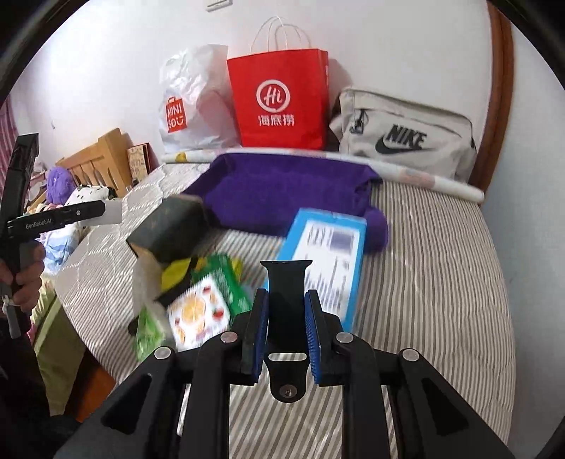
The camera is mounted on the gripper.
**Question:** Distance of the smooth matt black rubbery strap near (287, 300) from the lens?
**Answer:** 11.5 centimeters.

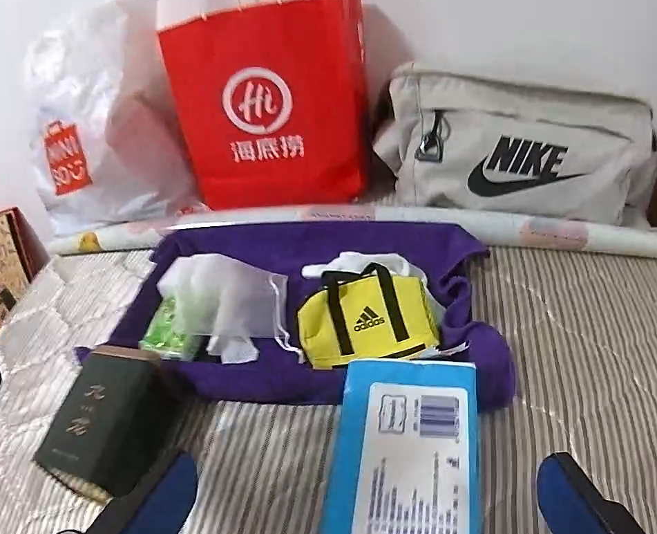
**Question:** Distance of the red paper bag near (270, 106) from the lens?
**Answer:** 48.5 centimeters.

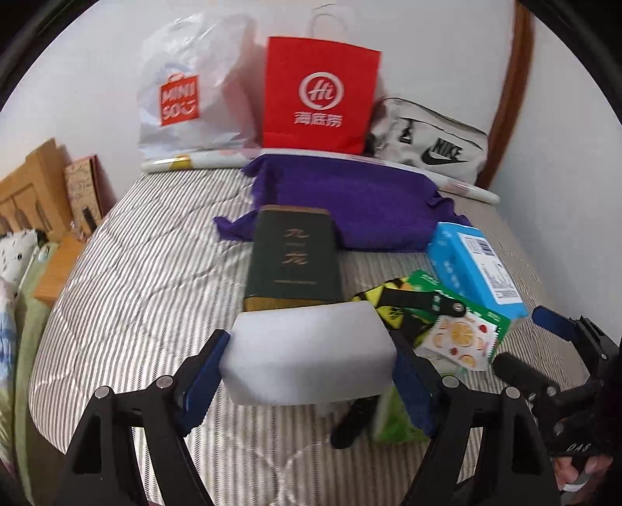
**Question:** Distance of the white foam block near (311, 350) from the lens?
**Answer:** 9.9 centimeters.

